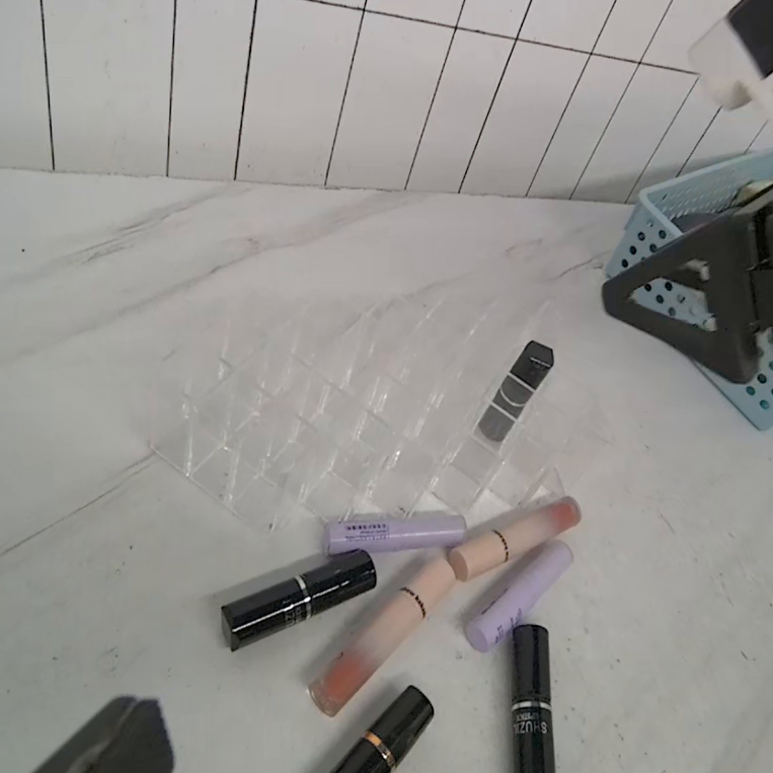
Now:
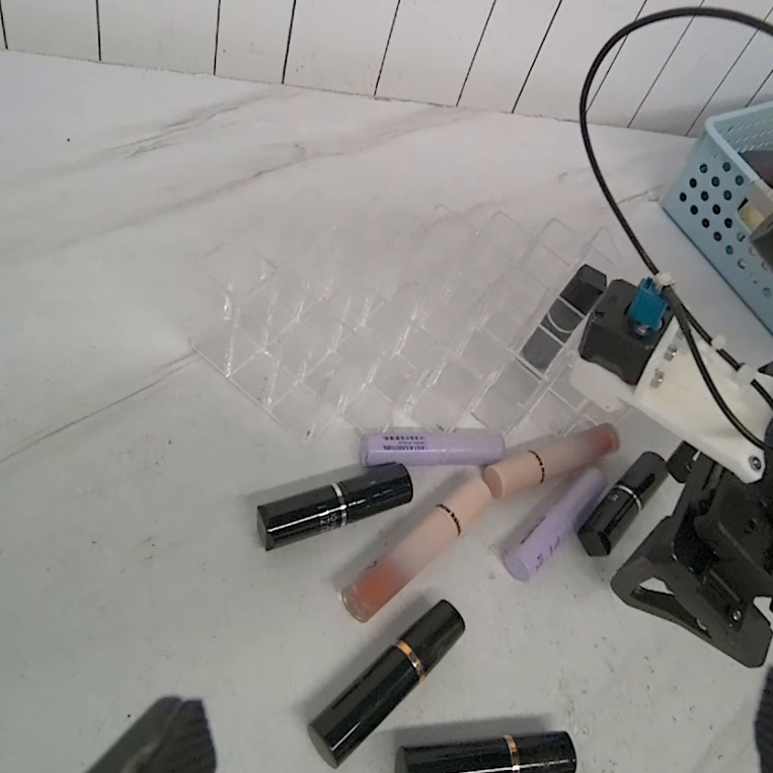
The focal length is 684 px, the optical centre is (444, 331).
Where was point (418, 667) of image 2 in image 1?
[389, 758]
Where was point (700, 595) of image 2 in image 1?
moved
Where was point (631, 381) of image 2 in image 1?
moved
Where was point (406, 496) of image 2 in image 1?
[370, 583]
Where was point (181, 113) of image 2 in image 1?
[136, 216]
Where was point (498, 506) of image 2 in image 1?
[463, 586]
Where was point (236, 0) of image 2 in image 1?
[186, 105]
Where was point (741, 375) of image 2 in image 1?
moved
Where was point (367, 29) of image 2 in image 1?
[314, 124]
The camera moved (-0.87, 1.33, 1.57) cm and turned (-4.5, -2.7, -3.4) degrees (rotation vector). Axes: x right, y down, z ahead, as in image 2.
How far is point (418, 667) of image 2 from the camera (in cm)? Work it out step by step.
Same point in image 1: (389, 758)
Lens distortion: small, but non-square pixels can throw off triangulation
Depth by eye ≈ 30.1 cm
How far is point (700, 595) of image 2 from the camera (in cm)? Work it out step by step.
Same point in image 1: it moved, so can't triangulate
Depth by eye ≈ 26.4 cm
